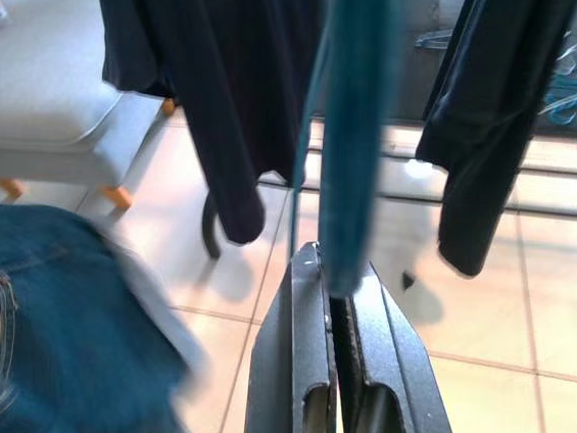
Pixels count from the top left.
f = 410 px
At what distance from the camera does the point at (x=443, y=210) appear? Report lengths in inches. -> Its depth is about 28.1in.
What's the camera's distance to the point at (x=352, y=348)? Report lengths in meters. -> Roughly 0.073m from the viewpoint.
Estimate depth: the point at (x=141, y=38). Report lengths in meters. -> 0.430m.
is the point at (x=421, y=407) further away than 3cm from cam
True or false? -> true
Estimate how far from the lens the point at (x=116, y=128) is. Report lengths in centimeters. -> I'd estimate 87.9cm.
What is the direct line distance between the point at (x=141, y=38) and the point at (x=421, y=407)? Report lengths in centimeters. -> approx 46.0cm
